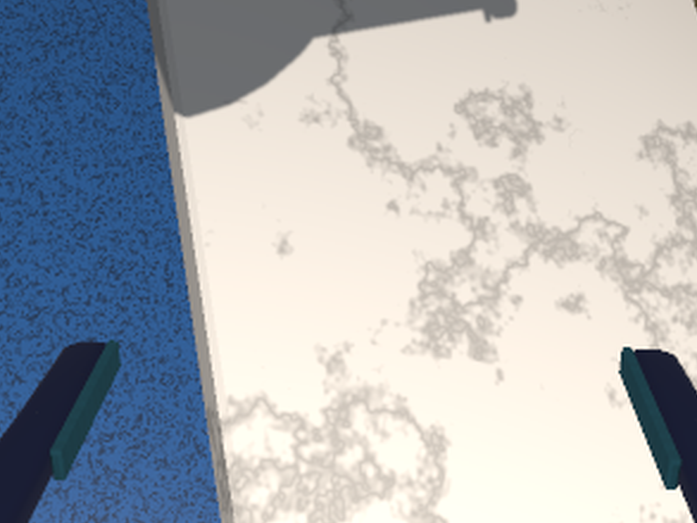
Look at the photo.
Prompt: Work out how far the point at column 229, row 101 is from the camera's viewpoint.
Response: 23.7 centimetres.

Prompt: Give me the depth of the point at column 272, row 91.
Response: 24.1 centimetres.

Prompt: Which has the lower depth value, the point at column 77, row 267 or the point at column 529, row 276?
Response: The point at column 529, row 276.

Prompt: What's the range from the camera to the point at column 212, row 155?
Response: 23.2 centimetres.

Prompt: distance camera the point at column 262, row 167
Response: 23.4 centimetres.

Prompt: What's the distance from my viewpoint to the point at column 560, row 345?
Response: 24.2 centimetres.

Prompt: I want to know how far the point at column 529, row 276 is from the point at column 560, row 345.
Response: 2.0 centimetres.

